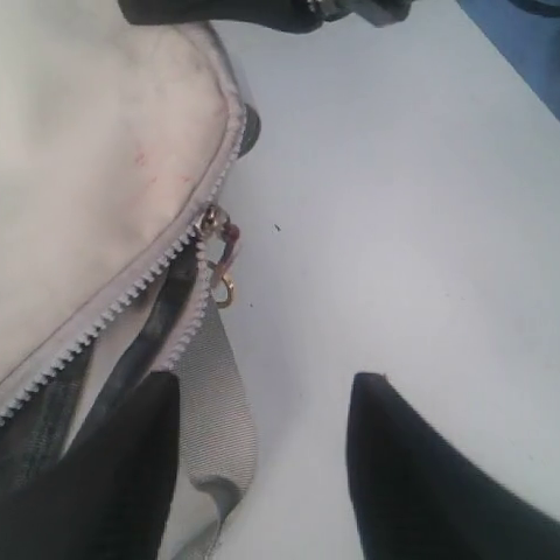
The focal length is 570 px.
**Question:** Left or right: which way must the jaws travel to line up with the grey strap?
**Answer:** left

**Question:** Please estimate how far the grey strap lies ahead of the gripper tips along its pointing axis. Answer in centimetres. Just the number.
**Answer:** 10.1

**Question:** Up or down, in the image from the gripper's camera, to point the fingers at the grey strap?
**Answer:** down

